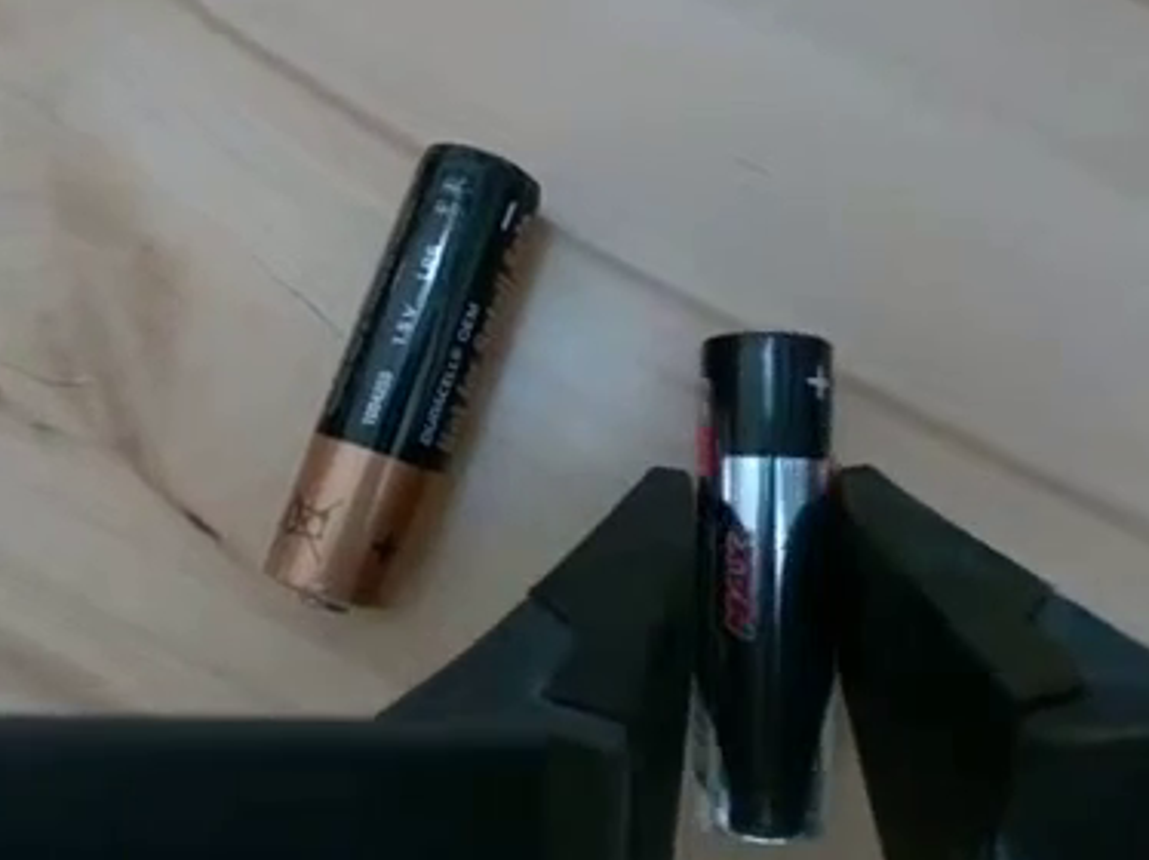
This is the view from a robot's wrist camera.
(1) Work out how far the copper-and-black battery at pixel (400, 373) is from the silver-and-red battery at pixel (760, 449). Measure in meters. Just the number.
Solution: 0.037
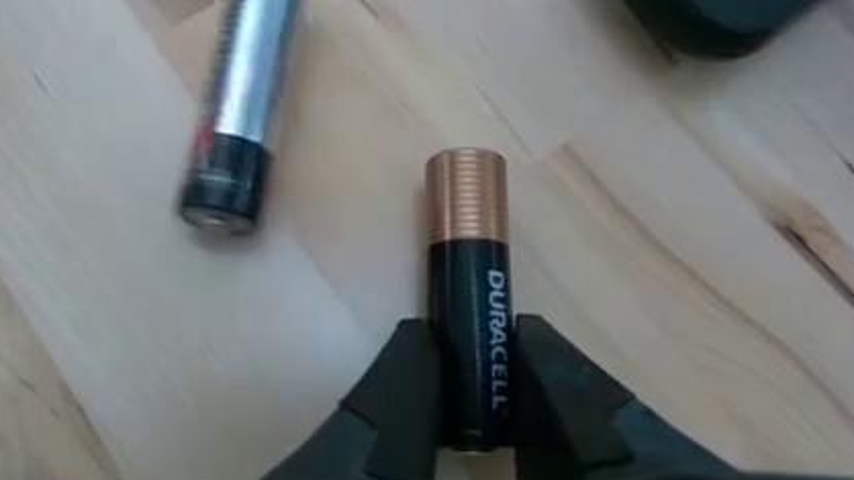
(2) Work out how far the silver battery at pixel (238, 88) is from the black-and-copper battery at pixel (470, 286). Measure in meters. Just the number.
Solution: 0.050
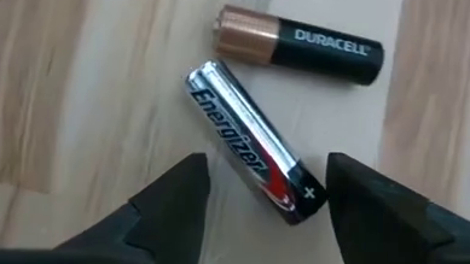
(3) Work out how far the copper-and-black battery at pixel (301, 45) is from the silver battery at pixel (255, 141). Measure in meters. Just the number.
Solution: 0.031
